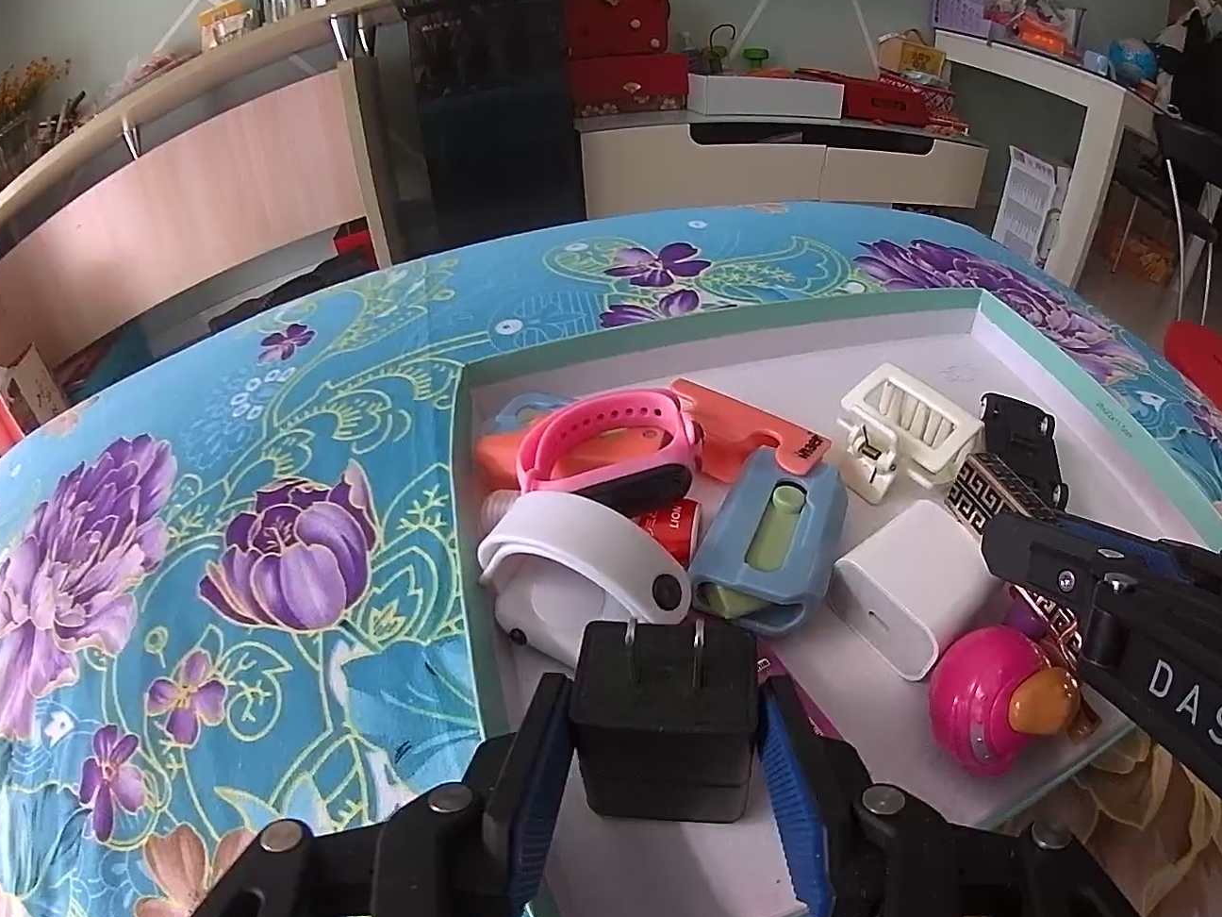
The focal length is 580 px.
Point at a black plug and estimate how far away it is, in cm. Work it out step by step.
Location: (665, 721)
Endpoints: (568, 715), (758, 722)
Size in the image = sqrt((758 - 568)**2 + (722 - 715)**2) = 190 px
Real size ~ 3.7 cm
Distance from the camera = focal length * real size / size in the image = 580 * 3.7 / 190 = 11.3 cm
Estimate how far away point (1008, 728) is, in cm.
12.2
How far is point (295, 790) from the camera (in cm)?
14.3
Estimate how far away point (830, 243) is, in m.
0.368
